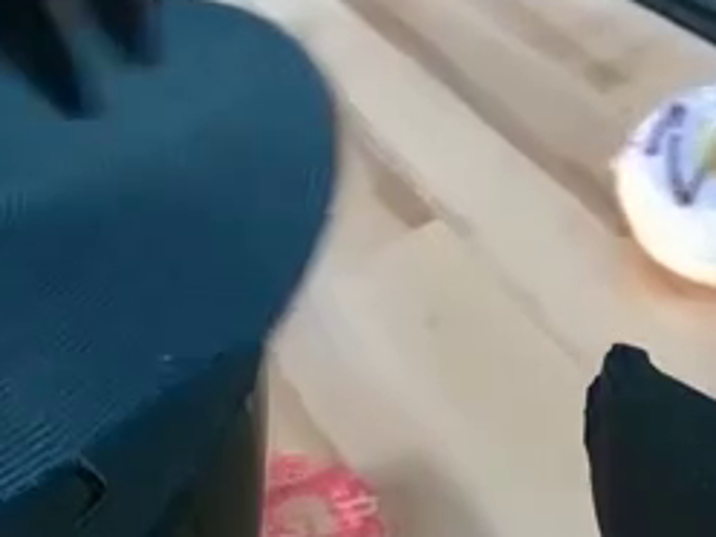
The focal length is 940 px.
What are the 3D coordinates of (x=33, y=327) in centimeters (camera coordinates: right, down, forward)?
(-13.3, 2.4, 38.5)

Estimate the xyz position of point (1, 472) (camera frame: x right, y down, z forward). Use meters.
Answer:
(-0.127, 0.072, 0.335)

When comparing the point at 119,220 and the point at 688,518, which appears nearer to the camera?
the point at 688,518

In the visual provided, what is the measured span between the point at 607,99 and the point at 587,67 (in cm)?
2.4

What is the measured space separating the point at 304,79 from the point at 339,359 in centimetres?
17.6

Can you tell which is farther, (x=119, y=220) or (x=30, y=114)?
(x=30, y=114)

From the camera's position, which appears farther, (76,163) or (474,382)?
(76,163)

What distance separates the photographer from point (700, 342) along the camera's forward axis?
0.289 metres

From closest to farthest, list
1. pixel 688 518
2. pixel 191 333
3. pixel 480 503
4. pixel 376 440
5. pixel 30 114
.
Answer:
pixel 688 518, pixel 480 503, pixel 376 440, pixel 191 333, pixel 30 114

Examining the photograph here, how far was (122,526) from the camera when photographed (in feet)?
0.212

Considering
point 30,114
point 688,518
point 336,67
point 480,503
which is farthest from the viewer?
point 30,114

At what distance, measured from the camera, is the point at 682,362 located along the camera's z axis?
0.939 feet

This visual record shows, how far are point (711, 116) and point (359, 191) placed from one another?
0.140 meters

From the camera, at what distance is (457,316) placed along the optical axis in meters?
0.324

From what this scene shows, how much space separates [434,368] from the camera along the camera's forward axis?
31.3 cm

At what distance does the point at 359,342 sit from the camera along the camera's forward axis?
1.080 ft

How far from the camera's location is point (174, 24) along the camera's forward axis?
20.88 inches

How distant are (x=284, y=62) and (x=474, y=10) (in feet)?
0.322

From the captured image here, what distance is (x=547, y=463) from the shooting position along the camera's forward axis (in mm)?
277

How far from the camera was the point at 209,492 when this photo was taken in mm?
77

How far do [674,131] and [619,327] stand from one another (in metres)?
0.069

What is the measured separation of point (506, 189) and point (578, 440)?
0.379ft

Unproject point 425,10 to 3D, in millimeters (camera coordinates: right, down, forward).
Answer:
(34, -130, 464)
